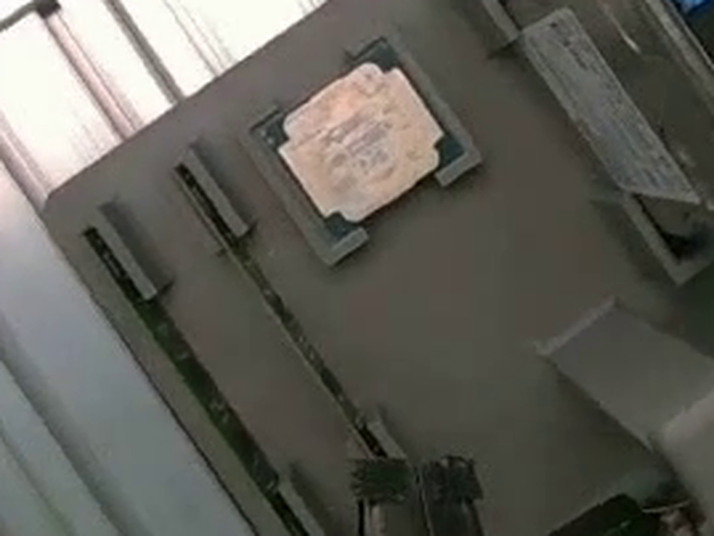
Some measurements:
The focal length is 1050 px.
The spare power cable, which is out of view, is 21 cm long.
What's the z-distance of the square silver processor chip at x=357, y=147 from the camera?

34.8 cm

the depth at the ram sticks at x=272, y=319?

36.5 cm

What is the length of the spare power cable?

21 cm

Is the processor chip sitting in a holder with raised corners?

Yes, it is.

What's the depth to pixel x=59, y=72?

36.4 cm

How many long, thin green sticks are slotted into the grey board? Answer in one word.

Two

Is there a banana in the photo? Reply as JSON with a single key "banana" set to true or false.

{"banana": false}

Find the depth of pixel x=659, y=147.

27.2 cm

